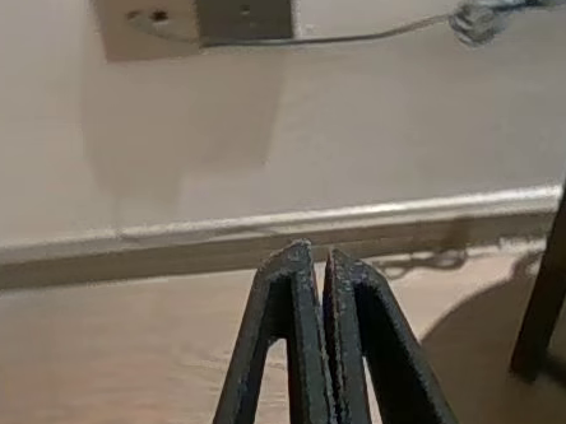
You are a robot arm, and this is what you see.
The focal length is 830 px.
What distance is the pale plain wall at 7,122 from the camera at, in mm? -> Estimated at 912 millimeters.
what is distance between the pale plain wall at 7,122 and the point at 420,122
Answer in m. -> About 0.453 meters.
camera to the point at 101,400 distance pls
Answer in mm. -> The point at 101,400 sits about 1002 millimeters away.
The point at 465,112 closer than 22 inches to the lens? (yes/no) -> No
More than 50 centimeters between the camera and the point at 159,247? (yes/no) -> Yes
